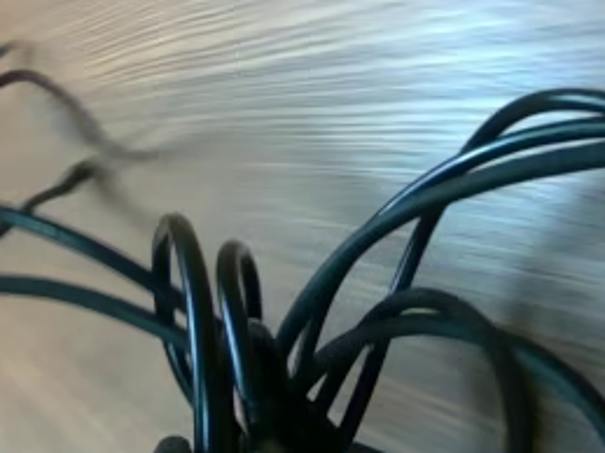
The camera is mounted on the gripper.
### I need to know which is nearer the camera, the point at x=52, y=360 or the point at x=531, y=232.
the point at x=531, y=232

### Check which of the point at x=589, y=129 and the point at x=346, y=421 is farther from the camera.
the point at x=346, y=421

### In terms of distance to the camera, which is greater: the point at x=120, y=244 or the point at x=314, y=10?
the point at x=120, y=244

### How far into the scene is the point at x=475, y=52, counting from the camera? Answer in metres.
approximately 0.161 meters

